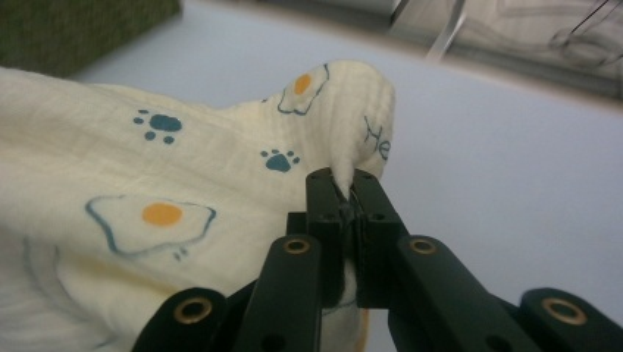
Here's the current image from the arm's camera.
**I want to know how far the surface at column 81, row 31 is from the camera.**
About 29.9 centimeters.

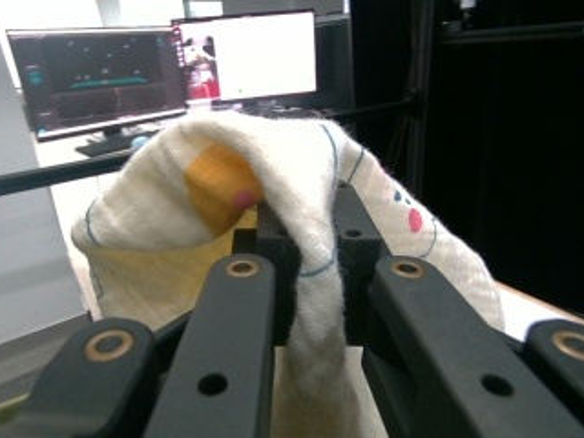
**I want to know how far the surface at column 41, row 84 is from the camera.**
About 128.2 centimeters.

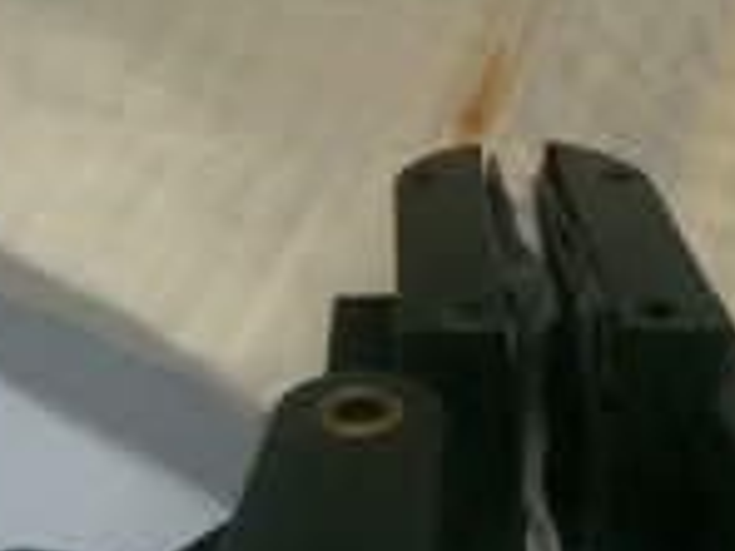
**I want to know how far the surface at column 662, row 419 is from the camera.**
About 7.5 centimeters.

